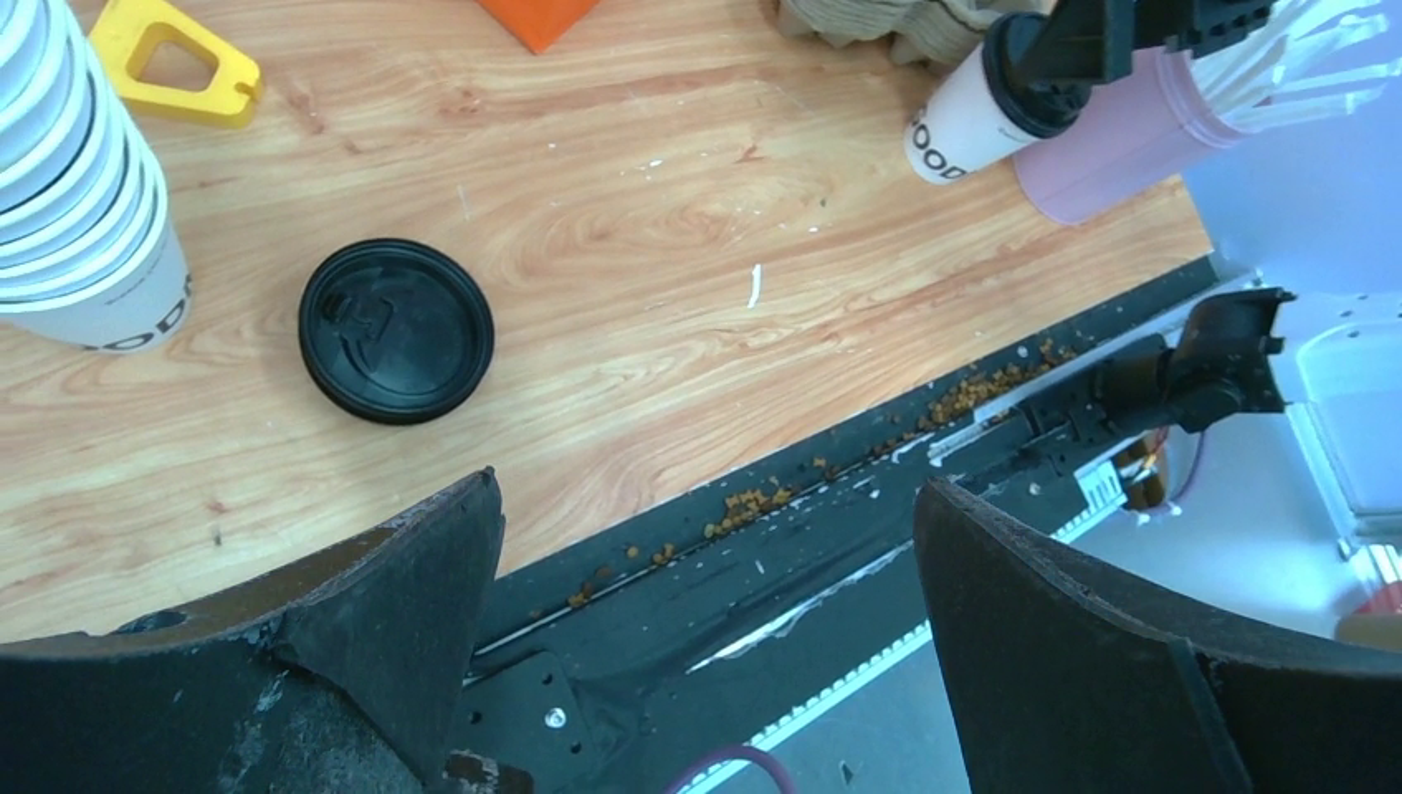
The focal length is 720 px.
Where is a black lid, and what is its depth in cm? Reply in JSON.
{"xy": [395, 338], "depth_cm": 36.1}
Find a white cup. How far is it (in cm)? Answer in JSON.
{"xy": [114, 318], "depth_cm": 28.6}
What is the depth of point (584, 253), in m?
0.450
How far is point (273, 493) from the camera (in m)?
0.356
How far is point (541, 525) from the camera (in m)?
0.408
